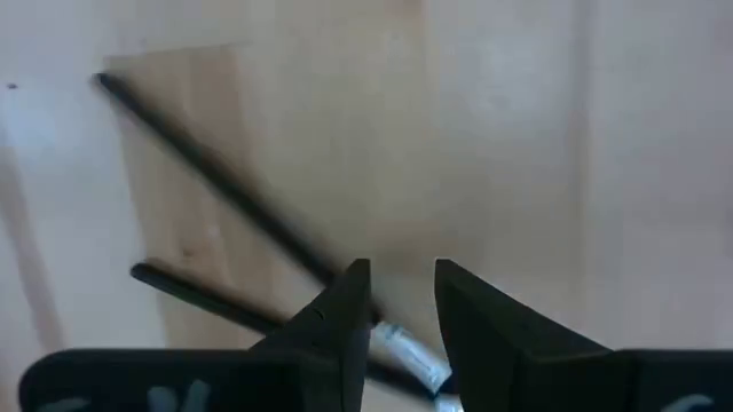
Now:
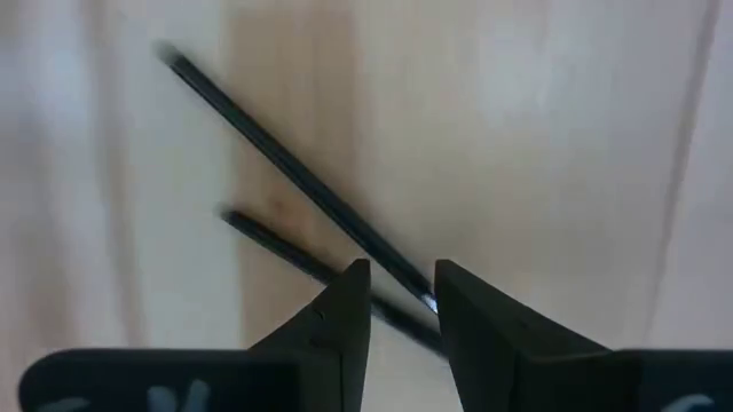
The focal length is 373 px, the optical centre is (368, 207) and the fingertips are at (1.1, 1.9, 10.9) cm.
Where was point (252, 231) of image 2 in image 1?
[165, 285]
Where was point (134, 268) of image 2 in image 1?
[56, 331]
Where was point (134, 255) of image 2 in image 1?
[53, 318]
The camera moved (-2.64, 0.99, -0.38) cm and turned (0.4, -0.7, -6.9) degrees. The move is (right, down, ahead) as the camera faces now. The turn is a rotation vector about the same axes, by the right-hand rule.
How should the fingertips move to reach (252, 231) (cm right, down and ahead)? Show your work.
Match in image 1: (165, 285)
Lens distortion: small
With the camera's turn undone = (165, 285) rotated by (-0.4, 0.7, 6.9) degrees = (163, 263)
Disparity in x = 163 − 252 = -89 px
Pixels from centre = 163 − 368 = -205 px
Depth = (focal length × move right − pixels from centre × move ahead) / disparity = (373 × (-2.64) − (-205) × (-0.38)) / (-89) = (-984.72 − 77.9) / (-89) = -1062.62 / (-89) = 11.9 cm
Right of the camera = (x − centre x) × depth / focal length = (252 − 368) × 11.9 / 373 = -3.7 cm
Down from the camera = (y − centre y) × depth / focal length = (231 − 207) × 11.9 / 373 = 0.8 cm
From the fingertips = (right, down, depth) − fingertips = (-3.7, 0.8, 11.9) − (1.1, 1.9, 10.9) = (-4.8, -1.1, 1.0) cm
Between the fingers? maybe
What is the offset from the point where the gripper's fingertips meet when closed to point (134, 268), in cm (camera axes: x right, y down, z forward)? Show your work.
Match in image 1: (56, 331)
Lens distortion: small
With the camera's turn undone = (56, 331) rotated by (-0.4, 0.7, 6.9) degrees = (50, 295)
Disparity in x = 50 − 134 = -84 px
Pixels from centre = 50 − 368 = -318 px
Depth = (focal length × move right − pixels from centre × move ahead) / disparity = (373 × (-2.64) − (-318) × (-0.38)) / (-84) = (-984.72 − 120.84) / (-84) = -1105.56 / (-84) = 13.2 cm
Right of the camera = (x − centre x) × depth / focal length = (134 − 368) × 13.2 / 373 = -8.3 cm
Down from the camera = (y − centre y) × depth / focal length = (268 − 207) × 13.2 / 373 = 2.2 cm
From the fingertips = (right, down, depth) − fingertips = (-8.3, 2.2, 13.2) − (1.1, 1.9, 10.9) = (-9.4, 0.3, 2.3) cm
Between the fingers? no
